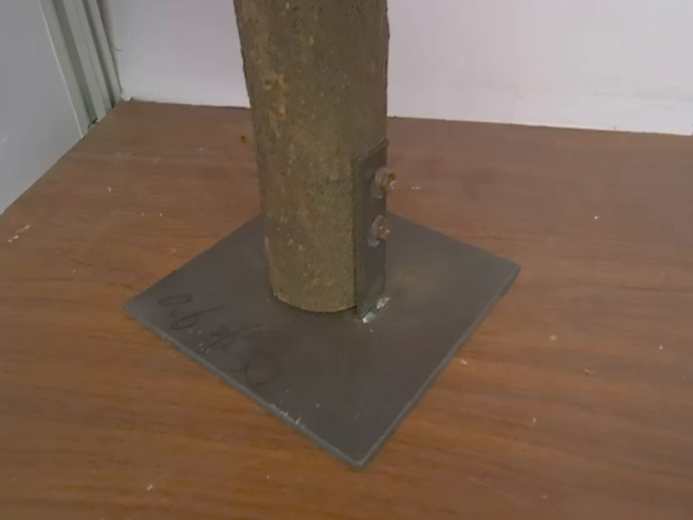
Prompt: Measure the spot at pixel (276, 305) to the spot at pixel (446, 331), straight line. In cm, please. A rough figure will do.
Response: 9 cm.

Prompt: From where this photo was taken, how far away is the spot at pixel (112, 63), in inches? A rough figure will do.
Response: 20 in.

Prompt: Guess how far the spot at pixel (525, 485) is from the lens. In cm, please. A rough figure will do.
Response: 22 cm.

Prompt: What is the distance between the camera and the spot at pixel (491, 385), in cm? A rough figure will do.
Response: 26 cm.

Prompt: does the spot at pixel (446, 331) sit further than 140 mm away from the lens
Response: Yep.

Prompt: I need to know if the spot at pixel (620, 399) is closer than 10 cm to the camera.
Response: Nope.

